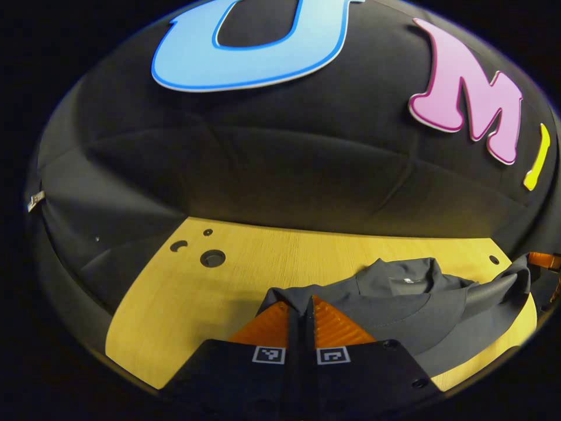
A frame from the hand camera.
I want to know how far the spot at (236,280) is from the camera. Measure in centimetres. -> about 31.4 centimetres
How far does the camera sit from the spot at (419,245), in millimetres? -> about 380 millimetres
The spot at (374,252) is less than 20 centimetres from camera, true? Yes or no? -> no
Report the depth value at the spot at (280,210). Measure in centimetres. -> about 38.9 centimetres
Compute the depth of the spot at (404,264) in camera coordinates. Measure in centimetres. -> about 31.9 centimetres
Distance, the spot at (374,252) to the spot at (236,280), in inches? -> about 11.9 inches
